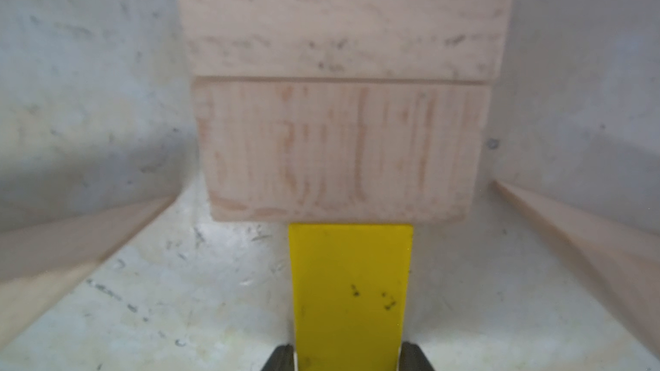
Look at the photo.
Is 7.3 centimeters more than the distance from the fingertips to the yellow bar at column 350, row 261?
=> yes
